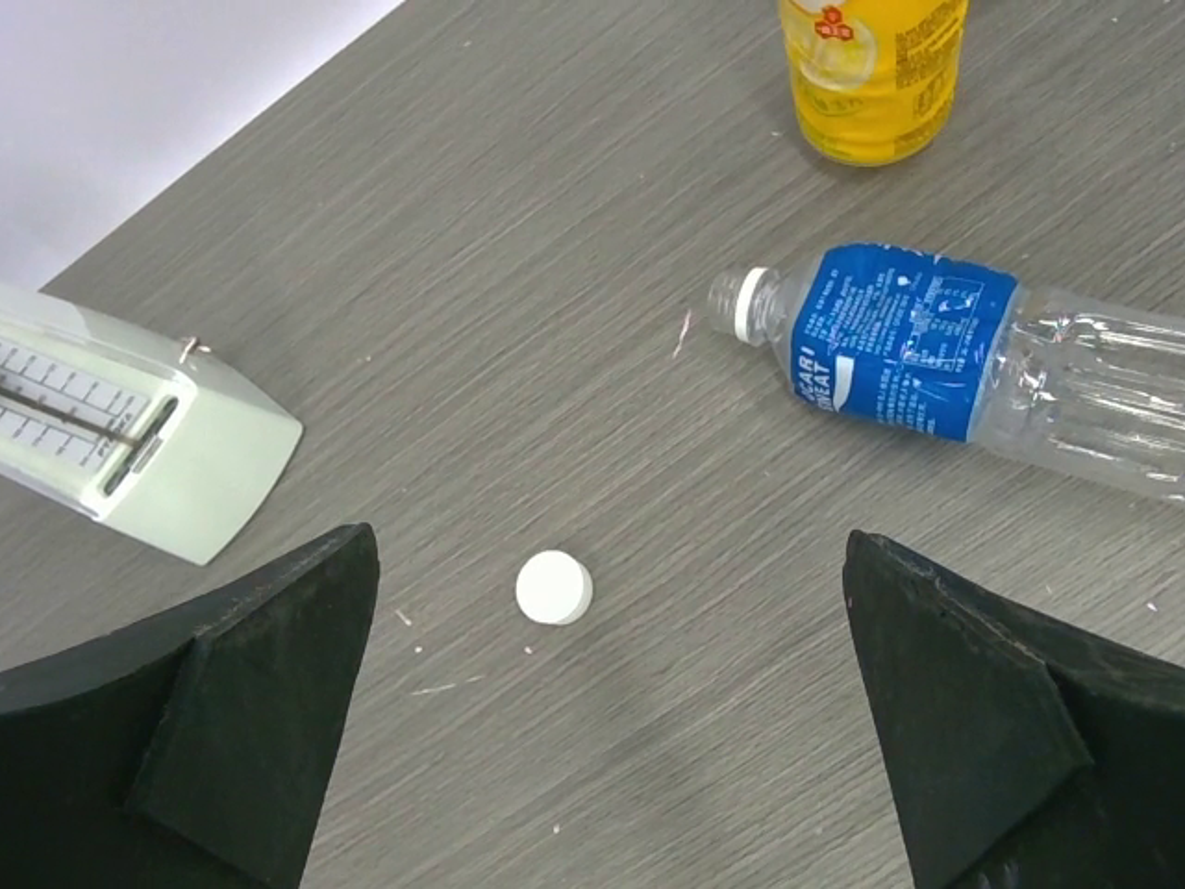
### A crop window is centered on the orange juice bottle @ (869, 47). To re-center it on the small white cap @ (554, 588), which way should it slide, left or right?
left

### After turning the printed photo 180 degrees, which side of the small white cap @ (554, 588) is the orange juice bottle @ (869, 47) on, left or right?
left

### With y measured upward from the image's bottom edge, which of the small white cap @ (554, 588) or the orange juice bottle @ (869, 47) comes first when sorting by y descending?
the orange juice bottle

